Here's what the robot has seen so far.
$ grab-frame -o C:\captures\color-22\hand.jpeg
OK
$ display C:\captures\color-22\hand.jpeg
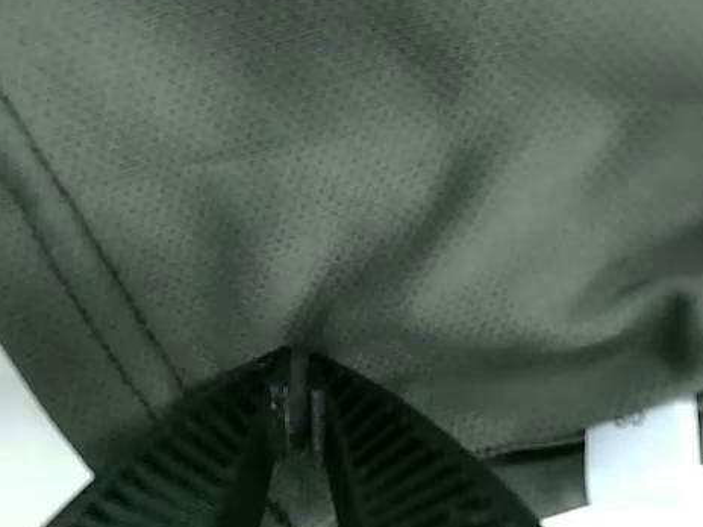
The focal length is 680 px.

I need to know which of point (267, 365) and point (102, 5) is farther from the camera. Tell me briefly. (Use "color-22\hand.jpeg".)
Point (267, 365) sits farther back.
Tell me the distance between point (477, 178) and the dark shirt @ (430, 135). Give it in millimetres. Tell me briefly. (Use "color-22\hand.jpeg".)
That's roughly 10 mm.
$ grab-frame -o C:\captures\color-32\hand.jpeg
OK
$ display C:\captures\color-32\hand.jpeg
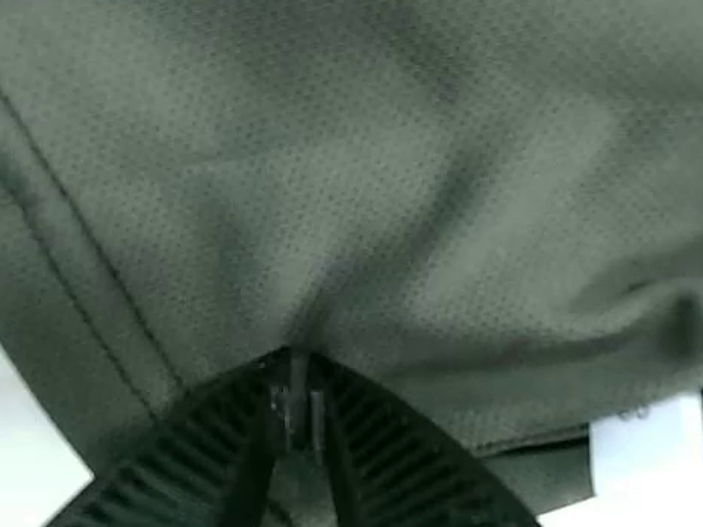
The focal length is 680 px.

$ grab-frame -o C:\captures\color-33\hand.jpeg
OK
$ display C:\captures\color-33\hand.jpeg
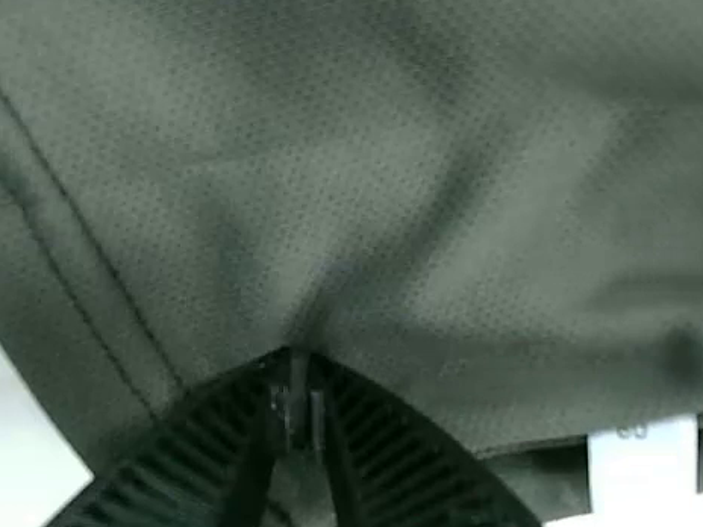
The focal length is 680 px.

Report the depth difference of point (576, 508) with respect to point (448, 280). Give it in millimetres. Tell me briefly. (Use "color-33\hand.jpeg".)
Looks like 25 mm.
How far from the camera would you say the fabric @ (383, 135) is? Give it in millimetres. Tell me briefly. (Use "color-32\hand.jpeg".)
The depth is 104 mm.
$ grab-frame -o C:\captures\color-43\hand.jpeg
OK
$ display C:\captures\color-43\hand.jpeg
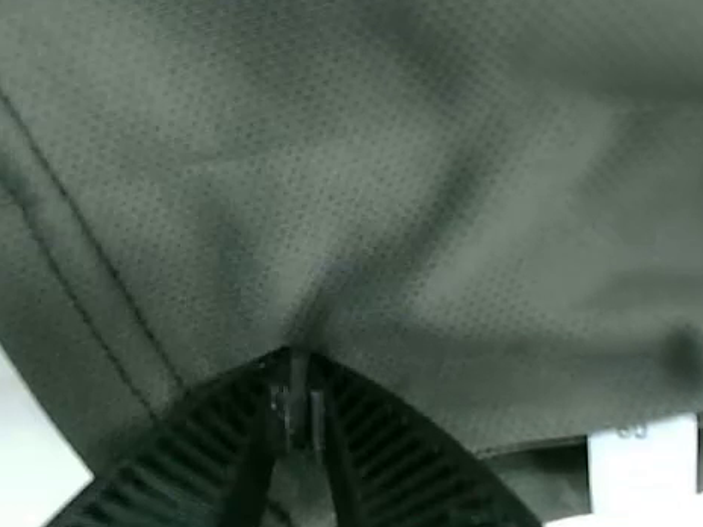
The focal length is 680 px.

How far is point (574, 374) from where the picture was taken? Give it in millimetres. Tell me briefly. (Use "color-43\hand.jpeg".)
Estimated at 130 mm.
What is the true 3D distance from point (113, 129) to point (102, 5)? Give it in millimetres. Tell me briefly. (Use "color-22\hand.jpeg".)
The distance is about 17 mm.
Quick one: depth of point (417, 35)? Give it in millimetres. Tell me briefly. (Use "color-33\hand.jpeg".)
Its depth is about 101 mm.
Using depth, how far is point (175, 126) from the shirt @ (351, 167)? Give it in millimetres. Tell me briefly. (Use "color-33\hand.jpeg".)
It comes to 28 mm.
